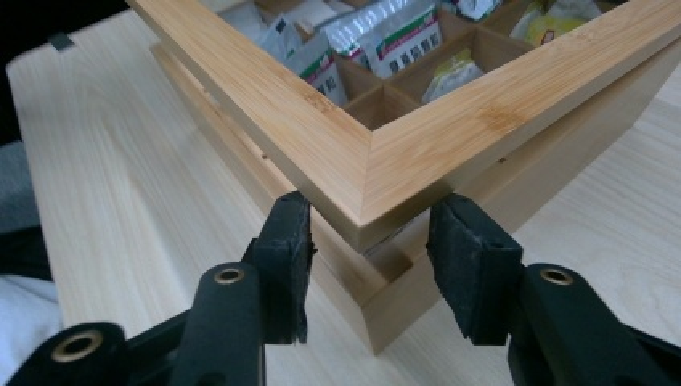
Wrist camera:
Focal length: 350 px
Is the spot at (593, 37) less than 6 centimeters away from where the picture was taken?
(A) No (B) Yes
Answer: (A)
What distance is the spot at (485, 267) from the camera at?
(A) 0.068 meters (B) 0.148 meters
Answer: (A)
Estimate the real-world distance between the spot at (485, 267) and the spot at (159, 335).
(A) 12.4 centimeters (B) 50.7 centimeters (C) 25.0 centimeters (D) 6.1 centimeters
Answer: (D)
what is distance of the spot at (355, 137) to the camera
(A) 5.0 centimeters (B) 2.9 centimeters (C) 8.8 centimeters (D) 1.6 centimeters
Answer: (C)
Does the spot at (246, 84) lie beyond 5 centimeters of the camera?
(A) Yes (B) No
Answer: (A)
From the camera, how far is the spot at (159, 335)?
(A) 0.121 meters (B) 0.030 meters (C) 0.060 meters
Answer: (C)
